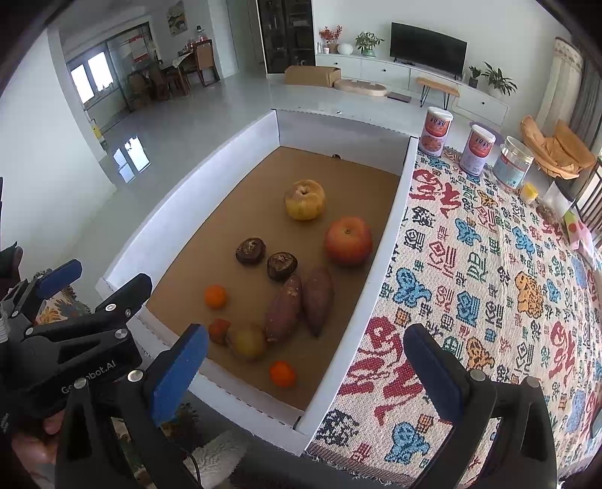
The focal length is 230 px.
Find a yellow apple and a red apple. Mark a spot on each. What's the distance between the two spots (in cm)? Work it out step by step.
Yellow apple: at (304, 200), depth ≈ 33.0 cm
Red apple: at (348, 241), depth ≈ 28.8 cm
Gap across the image ≈ 8.4 cm
Depth gap = 33.0 - 28.8 = 4.2 cm
Distance = √(gap across the image² + depth gap²) = √(8.4² + 4.2²) = 9.4 cm
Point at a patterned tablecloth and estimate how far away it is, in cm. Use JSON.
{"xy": [488, 281], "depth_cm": 29.2}
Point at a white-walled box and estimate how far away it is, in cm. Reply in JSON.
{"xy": [379, 278], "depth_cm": 20.6}
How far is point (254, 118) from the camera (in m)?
1.843
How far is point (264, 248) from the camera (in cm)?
33.0
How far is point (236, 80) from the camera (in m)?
2.816
